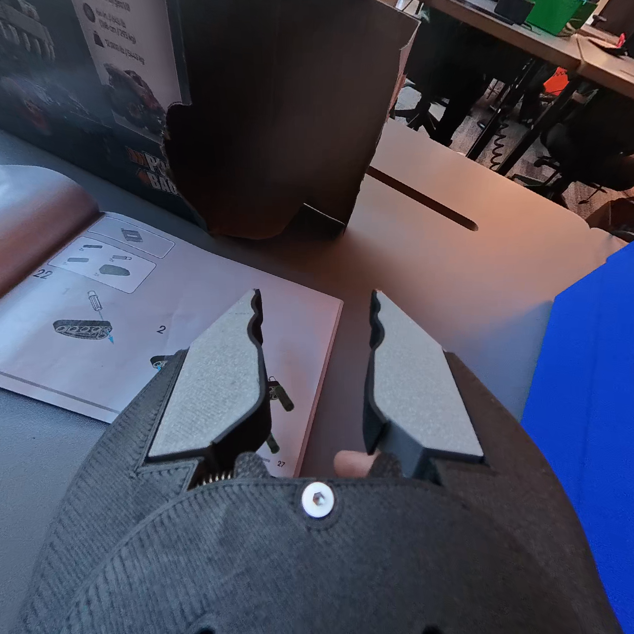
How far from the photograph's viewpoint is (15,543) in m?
0.110

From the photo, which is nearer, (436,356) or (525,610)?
(525,610)

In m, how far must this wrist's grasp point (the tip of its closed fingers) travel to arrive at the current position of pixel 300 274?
0.069

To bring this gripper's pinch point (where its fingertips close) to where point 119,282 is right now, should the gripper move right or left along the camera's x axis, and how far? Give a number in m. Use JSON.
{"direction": "left", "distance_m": 0.130}

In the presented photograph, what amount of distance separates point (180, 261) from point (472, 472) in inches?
8.11

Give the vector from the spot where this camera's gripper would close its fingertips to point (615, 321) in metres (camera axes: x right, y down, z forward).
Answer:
(0.195, 0.017, 0.021)

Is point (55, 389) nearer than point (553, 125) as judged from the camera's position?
Yes

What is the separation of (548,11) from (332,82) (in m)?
1.718

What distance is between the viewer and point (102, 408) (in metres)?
0.139

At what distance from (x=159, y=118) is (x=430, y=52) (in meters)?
1.852

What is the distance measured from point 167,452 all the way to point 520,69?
1.727m

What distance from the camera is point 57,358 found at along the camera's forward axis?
145 millimetres

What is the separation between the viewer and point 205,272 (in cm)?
19.6

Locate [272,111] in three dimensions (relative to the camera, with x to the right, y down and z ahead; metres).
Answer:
(-0.028, -0.128, 0.165)

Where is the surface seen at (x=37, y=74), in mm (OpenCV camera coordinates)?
(-173, -150, 164)

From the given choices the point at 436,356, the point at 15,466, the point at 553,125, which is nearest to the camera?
the point at 436,356

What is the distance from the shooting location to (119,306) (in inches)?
6.62

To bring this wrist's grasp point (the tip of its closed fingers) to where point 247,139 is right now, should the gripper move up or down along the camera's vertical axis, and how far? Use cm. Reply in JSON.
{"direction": "up", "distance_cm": 10.8}

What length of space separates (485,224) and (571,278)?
111 millimetres

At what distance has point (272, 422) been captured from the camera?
6.10 inches

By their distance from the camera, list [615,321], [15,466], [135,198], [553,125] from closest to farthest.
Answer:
[15,466]
[615,321]
[135,198]
[553,125]

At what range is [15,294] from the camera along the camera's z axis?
0.157m

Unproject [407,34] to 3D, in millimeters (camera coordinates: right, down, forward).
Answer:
(47, -146, 137)

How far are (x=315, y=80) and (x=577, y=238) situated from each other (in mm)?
405

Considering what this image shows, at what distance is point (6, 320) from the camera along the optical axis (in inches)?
5.85

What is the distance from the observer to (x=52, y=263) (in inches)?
6.72

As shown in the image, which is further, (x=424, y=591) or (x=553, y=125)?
(x=553, y=125)
